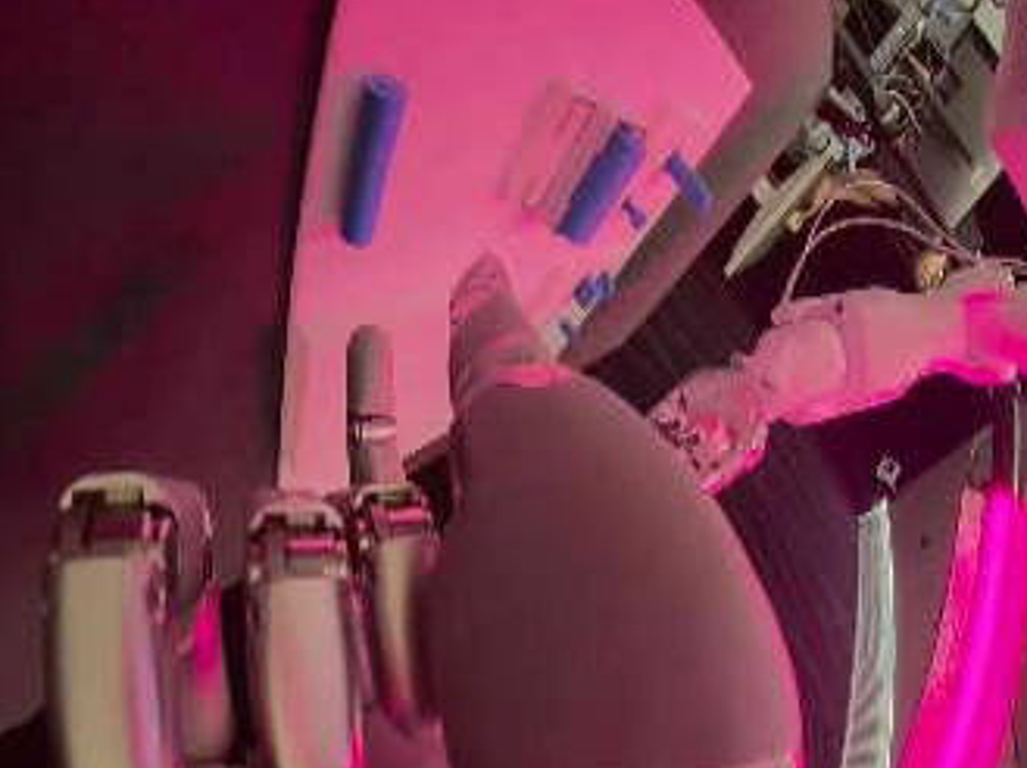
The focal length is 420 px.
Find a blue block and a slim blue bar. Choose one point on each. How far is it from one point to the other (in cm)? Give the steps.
Blue block: at (604, 182), depth: about 19.7 cm
Slim blue bar: at (369, 157), depth: about 12.0 cm
Difference across the image: about 11.1 cm
Depth difference = 19.7 - 12.0 = 7.7 cm
Total distance = sqrt(difference across the image^2 + depth difference^2) = sqrt(11.1^2 + 7.7^2) = 13.5 cm
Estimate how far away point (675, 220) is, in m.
0.439
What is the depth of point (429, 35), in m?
0.112
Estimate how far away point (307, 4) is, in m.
0.085
